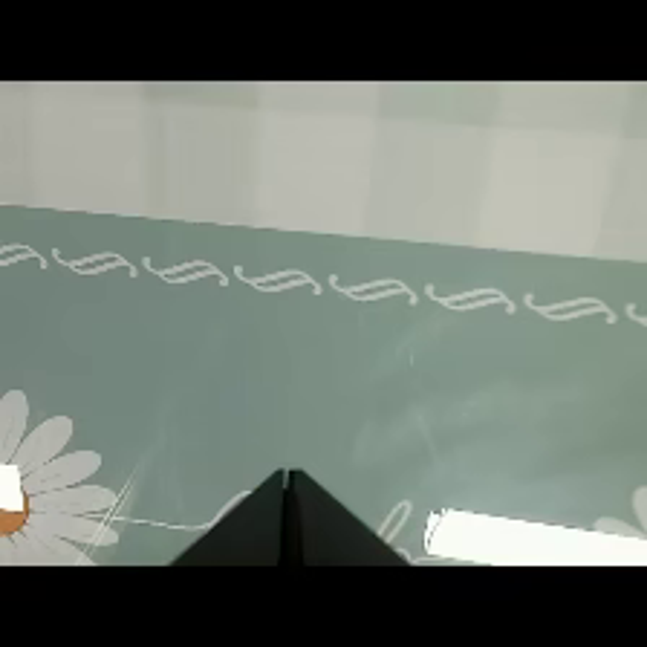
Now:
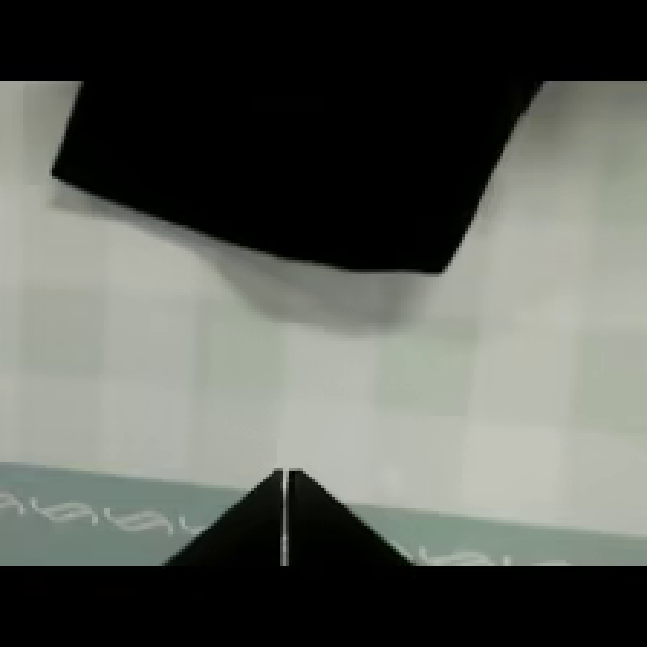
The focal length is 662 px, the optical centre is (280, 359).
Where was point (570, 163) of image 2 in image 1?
out of view
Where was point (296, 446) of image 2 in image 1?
[279, 213]
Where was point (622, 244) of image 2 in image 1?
out of view
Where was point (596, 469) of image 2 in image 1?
[626, 227]
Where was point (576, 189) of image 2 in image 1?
out of view
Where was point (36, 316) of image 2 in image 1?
out of view
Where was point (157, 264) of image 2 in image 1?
out of view
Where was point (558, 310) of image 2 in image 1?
out of view
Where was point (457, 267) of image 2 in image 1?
out of view
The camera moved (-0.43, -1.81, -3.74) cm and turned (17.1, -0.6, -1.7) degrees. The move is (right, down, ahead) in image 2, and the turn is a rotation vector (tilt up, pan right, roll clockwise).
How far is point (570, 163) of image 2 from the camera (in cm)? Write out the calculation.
In image 1: out of view, so can't triangulate
Depth ≈ 27.6 cm
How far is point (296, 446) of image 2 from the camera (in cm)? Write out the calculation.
In image 1: (279, 213)
Lens distortion: small
Without the rotation = (279, 213) rotated by (-17.1, 0.6, 1.7) degrees = (287, 413)
Shift in y = 413 - 446 = -33 px
Pixels from centre = 413 - 359 = 54 px
Depth = (focal length · move down - pixels from centre · move ahead) / shift = (662 · (-1.81) - 54 · (-3.74)) / (-33) = (-1198.22 - (-201.96)) / (-33) = -996.26 / (-33) = 30.2 cm
